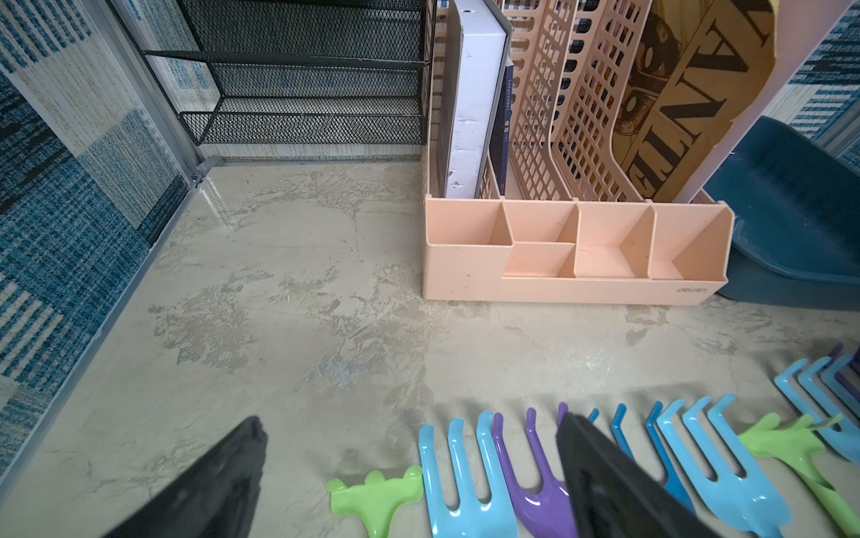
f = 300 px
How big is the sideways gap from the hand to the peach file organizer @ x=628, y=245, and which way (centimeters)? 24.6 centimeters right
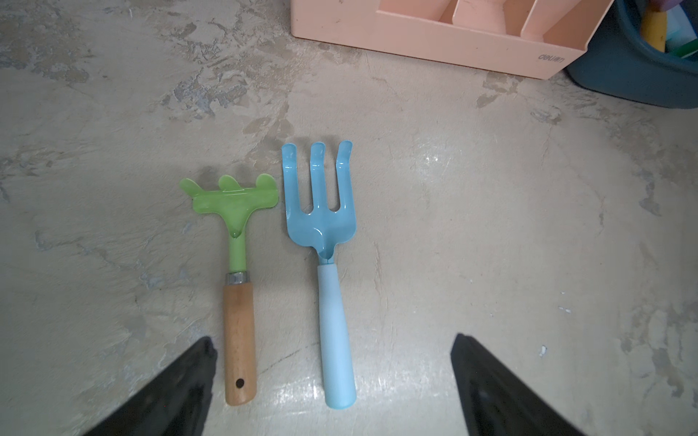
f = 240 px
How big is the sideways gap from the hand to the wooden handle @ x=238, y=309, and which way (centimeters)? 7.5 centimeters left
